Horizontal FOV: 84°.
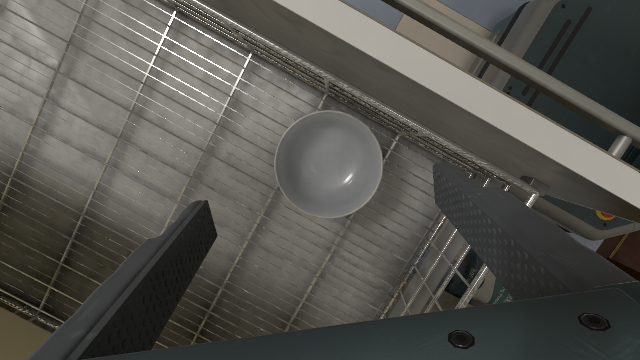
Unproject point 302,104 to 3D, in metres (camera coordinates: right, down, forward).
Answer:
(-0.022, -0.094, 0.450)

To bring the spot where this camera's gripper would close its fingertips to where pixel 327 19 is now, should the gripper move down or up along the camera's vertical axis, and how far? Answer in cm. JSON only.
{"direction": "up", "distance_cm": 10.1}

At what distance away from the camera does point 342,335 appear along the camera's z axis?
0.238ft

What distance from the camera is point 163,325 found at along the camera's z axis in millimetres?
139

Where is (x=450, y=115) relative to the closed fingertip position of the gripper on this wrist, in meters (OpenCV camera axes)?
(0.087, -0.056, 0.034)

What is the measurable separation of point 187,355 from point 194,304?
1.451 feet

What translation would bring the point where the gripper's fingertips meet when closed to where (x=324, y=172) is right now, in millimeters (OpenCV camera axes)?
(4, -21, 212)

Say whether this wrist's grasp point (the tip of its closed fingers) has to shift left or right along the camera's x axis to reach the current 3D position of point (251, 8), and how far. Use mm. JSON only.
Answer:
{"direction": "left", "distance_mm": 49}

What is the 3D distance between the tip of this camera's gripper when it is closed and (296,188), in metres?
0.197

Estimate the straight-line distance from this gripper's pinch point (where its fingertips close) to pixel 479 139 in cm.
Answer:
14.0

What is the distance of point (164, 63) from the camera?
448mm

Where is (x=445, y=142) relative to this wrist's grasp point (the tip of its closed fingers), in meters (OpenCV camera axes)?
(0.103, -0.043, 0.090)

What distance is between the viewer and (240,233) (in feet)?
1.562

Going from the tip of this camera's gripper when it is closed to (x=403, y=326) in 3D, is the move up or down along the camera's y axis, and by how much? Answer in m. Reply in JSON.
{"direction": "down", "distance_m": 0.017}

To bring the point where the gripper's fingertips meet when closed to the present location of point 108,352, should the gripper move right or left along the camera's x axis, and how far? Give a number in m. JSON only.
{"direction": "left", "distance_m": 0.064}

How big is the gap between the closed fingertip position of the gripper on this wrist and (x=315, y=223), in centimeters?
25.0

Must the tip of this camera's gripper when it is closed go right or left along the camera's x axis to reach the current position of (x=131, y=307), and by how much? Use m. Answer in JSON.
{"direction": "left", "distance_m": 0.064}

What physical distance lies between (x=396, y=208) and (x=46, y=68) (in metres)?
0.478

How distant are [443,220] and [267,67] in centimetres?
28.9

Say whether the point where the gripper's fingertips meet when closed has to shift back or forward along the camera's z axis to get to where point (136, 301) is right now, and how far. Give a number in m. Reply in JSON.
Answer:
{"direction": "back", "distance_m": 0.083}
